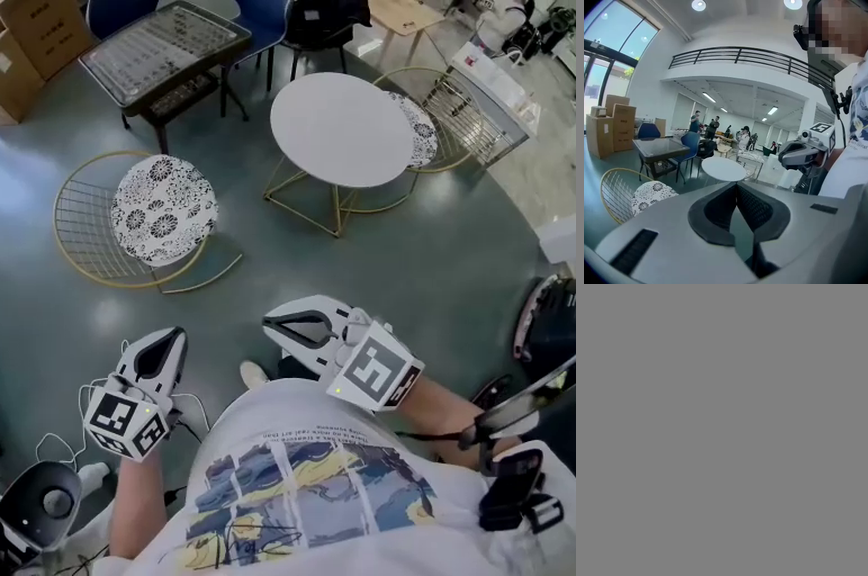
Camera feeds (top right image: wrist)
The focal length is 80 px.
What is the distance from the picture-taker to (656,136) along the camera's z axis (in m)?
1.370

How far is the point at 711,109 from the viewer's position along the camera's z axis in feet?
14.001

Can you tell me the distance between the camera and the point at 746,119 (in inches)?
155.22

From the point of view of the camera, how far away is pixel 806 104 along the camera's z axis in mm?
1242

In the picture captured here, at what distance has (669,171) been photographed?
105.7 cm

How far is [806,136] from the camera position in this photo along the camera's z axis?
19.9cm

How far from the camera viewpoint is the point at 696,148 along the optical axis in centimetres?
145.7

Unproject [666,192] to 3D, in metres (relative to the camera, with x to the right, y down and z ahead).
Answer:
(-0.482, 0.404, 0.545)

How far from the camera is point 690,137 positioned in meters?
1.557

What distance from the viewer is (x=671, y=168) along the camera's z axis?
3.579 ft
